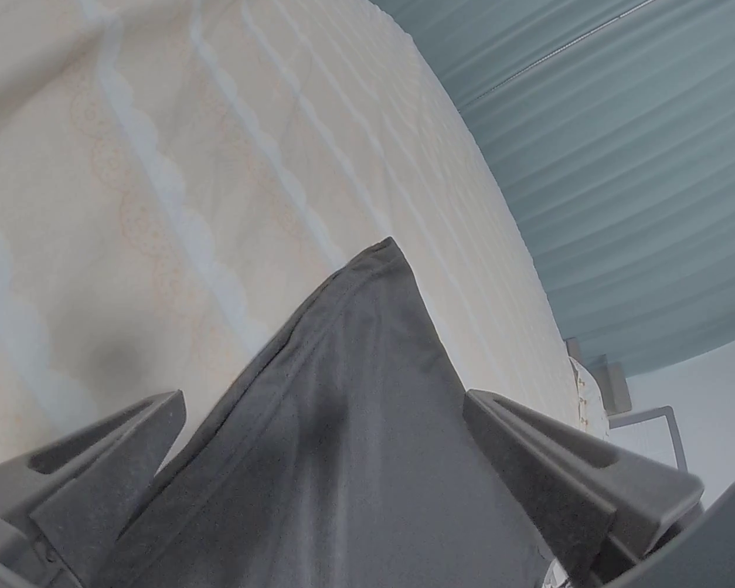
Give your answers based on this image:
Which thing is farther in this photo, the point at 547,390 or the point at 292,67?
the point at 547,390

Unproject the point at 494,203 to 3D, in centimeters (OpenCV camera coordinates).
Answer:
(34.3, -23.1, 76.6)

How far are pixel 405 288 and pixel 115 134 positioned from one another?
205mm

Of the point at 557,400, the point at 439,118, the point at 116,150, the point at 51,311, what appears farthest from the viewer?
the point at 557,400

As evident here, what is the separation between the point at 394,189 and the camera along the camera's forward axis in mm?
291

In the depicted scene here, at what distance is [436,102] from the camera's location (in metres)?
0.66

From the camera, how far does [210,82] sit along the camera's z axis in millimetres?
140

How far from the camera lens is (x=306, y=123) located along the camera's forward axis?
206 mm

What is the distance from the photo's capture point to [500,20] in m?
0.93

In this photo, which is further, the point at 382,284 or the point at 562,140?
the point at 562,140

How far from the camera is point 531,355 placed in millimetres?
592

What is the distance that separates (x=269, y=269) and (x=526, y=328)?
1.992ft

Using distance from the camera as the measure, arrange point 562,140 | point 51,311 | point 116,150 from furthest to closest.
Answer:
point 562,140 > point 116,150 > point 51,311

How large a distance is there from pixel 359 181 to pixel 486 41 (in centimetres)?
134.2

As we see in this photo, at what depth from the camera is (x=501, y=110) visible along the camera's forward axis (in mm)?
1149

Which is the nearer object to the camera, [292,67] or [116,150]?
[116,150]

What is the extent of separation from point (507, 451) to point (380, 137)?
314 millimetres

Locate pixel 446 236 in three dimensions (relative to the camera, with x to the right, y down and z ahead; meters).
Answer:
(0.099, -0.069, 0.370)

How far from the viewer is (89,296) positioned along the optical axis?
0.08 m

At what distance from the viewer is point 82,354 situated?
0.07 m

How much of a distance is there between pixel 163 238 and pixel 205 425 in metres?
0.08

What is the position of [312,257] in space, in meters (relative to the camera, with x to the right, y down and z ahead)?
(-0.032, -0.021, 0.174)

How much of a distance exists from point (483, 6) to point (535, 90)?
429mm
